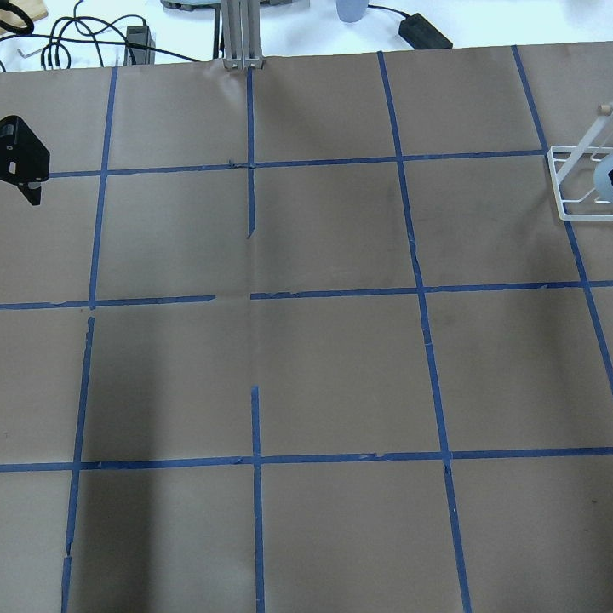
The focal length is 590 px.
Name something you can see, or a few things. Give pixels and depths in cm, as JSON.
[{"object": "aluminium frame post", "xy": [242, 23], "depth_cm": 97.7}, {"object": "black power adapter", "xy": [415, 30], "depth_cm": 116.4}, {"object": "blue cup on desk", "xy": [351, 11], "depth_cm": 119.1}]
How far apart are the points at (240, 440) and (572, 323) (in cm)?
49.4
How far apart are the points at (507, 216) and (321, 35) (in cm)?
56.2
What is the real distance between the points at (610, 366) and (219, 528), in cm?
57.2
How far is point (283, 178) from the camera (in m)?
0.968
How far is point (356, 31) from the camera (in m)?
1.201
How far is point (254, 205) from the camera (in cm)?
95.0
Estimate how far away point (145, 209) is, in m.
0.958
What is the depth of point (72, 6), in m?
1.282
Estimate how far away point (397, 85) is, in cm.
103.8
